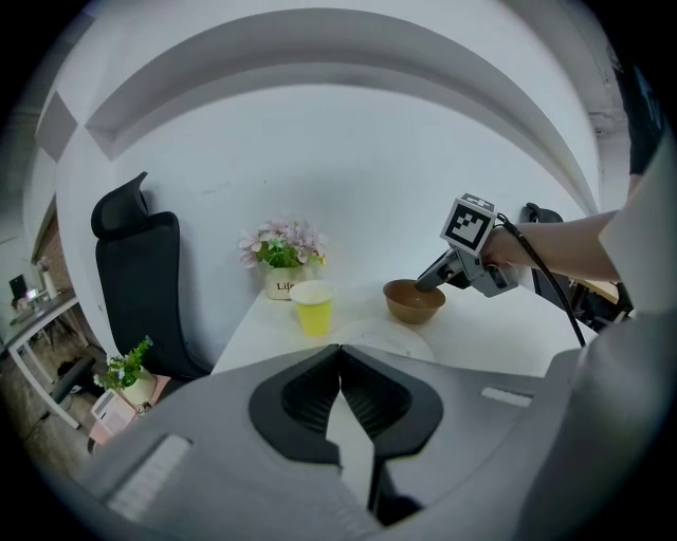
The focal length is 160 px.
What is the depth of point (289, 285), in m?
0.35
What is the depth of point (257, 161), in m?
0.35
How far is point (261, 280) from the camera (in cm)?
45.9
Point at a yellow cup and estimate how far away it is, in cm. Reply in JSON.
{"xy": [313, 296], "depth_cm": 26.6}
